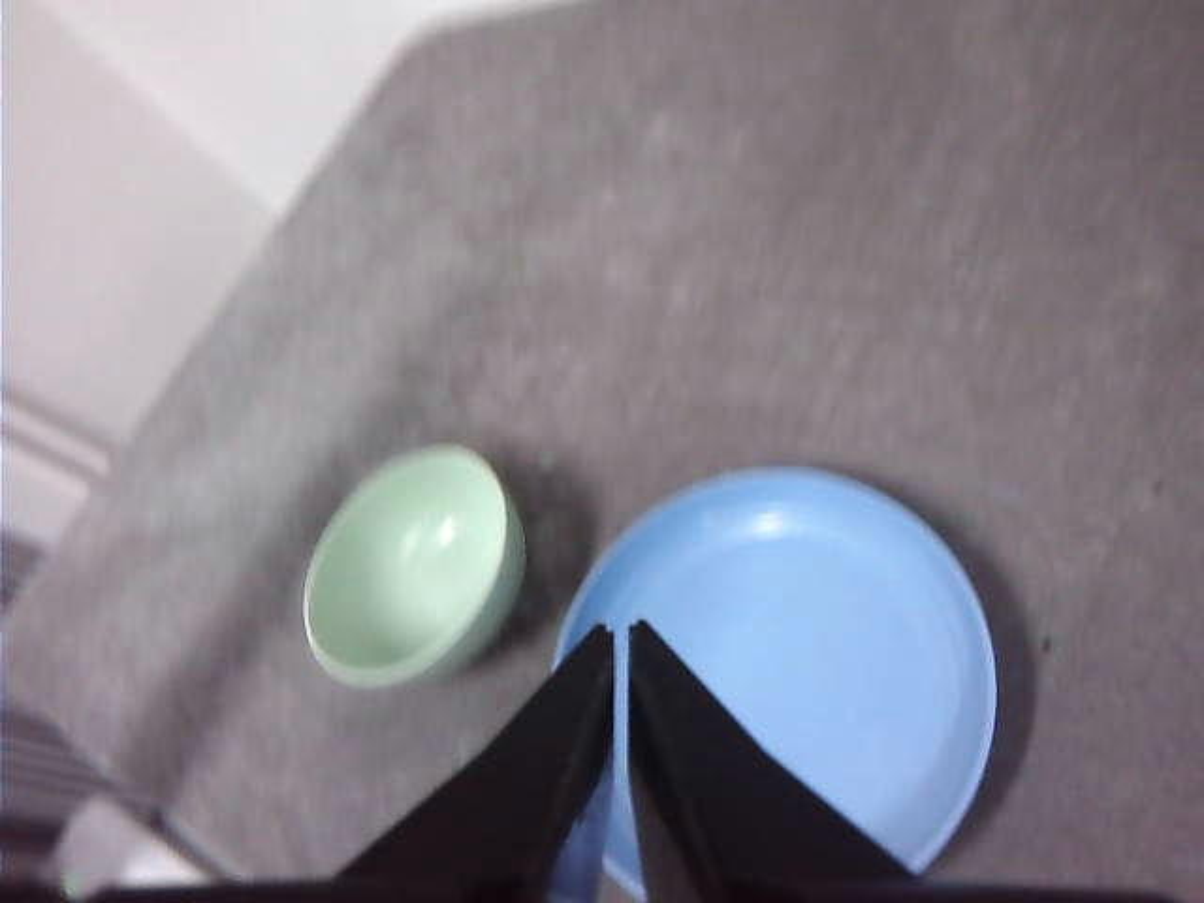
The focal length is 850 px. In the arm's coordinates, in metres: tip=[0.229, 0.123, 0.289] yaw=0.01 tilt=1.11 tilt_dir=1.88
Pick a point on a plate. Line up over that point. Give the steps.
Plate: pixel (791, 663)
Spot straight below the gripper: below the picture
Offset right in the picture ~ -0.056 m
Offset up in the picture ~ 0.107 m
Picture right, in the arm's axes = (cos(yaw), sin(yaw)) = (cos(0.01), sin(0.01)) = (1.000, 0.010)
Picture up, in the arm's axes = (-sin(yaw), cos(yaw)) = (-0.010, 1.000)
Move = offset right * picture right + offset up * picture up = -0.056 * (1.000, 0.010) + 0.107 * (-0.010, 1.000) = (-0.057, 0.106) m
Goal = tip + move = (0.229, 0.123) + (-0.057, 0.106) = (0.172, 0.229) m
Length of the move = sqrt((-0.057)**2 + 0.106**2) = 0.120 m
Lined up to begin with (within 0.02 m)? 0.120 >= 0.02, so no
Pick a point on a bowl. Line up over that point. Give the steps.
Bowl: pixel (416, 561)
Spot straight below the gripper: below the picture
Offset right in the picture ~ -0.281 m
Offset up in the picture ~ 0.214 m
Picture right, in the arm's axes = (cos(yaw), sin(yaw)) = (cos(0.01), sin(0.01)) = (1.000, 0.010)
Picture up, in the arm's axes = (-sin(yaw), cos(yaw)) = (-0.010, 1.000)
Move = offset right * picture right + offset up * picture up = -0.281 * (1.000, 0.010) + 0.214 * (-0.010, 1.000) = (-0.283, 0.211) m
Goal = tip + move = (0.229, 0.123) + (-0.283, 0.211) = (-0.054, 0.334) m
Length of the move = sqrt((-0.283)**2 + 0.211**2) = 0.353 m
Lined up to begin with (within 0.02 m)? 0.353 >= 0.02, so no
